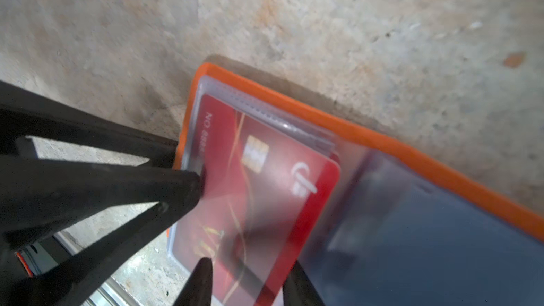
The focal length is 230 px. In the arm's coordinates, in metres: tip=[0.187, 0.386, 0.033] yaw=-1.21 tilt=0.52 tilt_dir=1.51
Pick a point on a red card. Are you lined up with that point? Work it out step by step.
Red card: pixel (270, 181)
Where the gripper would land: (240, 271)
Offset right in the picture ≈ 0.012 m
Offset up in the picture ≈ 0.039 m
Picture right, in the arm's axes = (cos(yaw), sin(yaw)) = (cos(-1.21), sin(-1.21)) = (0.353, -0.936)
Picture up, in the arm's axes = (-sin(yaw), cos(yaw)) = (0.936, 0.353)
Move = offset right × picture right + offset up × picture up = 0.012 × (0.353, -0.936) + 0.039 × (0.936, 0.353) = (0.041, 0.003) m
Goal = tip + move = (0.187, 0.386) + (0.041, 0.003) = (0.228, 0.389) m
Distance to move = √(0.041² + 0.003²) = 0.041 m
Lined up (within 0.02 m)? 0.041 ≥ 0.02, so no
